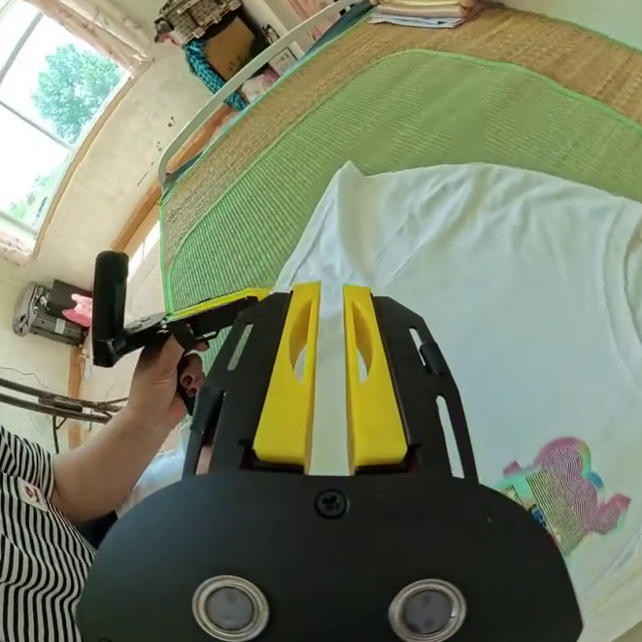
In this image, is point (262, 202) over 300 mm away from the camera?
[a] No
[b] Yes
b
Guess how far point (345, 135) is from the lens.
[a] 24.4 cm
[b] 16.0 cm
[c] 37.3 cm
c
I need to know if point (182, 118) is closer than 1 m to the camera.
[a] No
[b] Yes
a
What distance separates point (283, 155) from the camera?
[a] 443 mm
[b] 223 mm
a
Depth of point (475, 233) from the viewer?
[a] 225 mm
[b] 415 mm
a
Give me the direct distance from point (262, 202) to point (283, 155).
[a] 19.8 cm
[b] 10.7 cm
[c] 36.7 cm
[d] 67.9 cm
b
